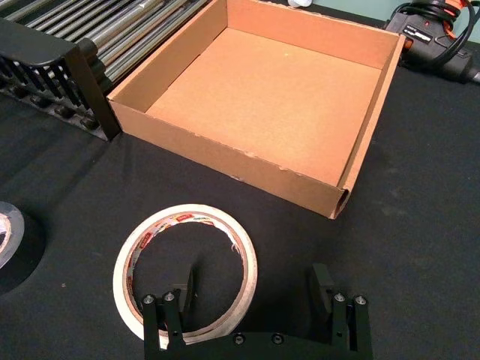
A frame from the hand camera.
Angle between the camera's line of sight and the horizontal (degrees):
56
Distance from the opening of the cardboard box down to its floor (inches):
1.5
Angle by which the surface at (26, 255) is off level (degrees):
88
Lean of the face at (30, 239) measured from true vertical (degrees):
0
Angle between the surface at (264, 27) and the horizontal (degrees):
86
